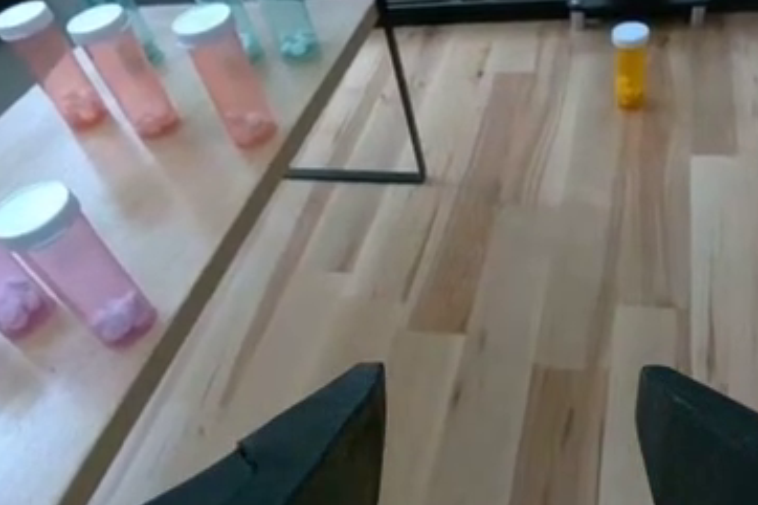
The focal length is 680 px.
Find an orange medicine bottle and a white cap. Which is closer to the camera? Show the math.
Orange medicine bottle: at (629, 32), depth ≈ 50.1 cm
White cap: at (32, 214), depth ≈ 20.8 cm
Comparison: 20.8 < 50.1
Closer: white cap
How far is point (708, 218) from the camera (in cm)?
44.3
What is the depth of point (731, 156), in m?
0.478
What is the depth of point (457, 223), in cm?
47.9
